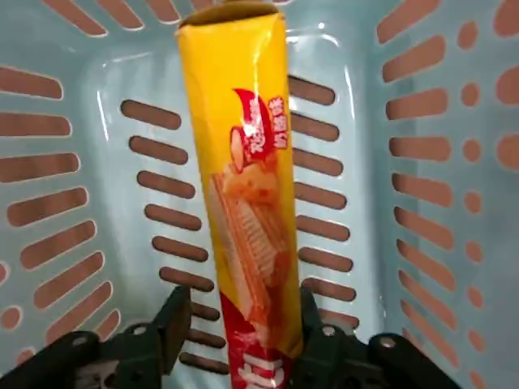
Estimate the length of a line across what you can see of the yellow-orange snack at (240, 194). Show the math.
Real size ≈ 2.9 cm
Endpoints: (204, 197), (294, 192)
Size in pixels = √((294 − 204)² + (197 − 192)²) = 90 px
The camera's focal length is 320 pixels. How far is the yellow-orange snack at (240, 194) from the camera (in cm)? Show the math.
Distance from the camera = focal length × real size / size in pixels = 320 × 2.9 / 90 = 10.3 cm
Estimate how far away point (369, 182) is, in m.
0.20
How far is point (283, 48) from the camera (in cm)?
9.4
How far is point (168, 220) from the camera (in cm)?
20.3
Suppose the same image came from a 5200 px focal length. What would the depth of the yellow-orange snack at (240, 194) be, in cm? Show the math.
Distance from the camera = focal length × real size / size in pixels = 5200 × 2.9 / 90 = 167.6 cm
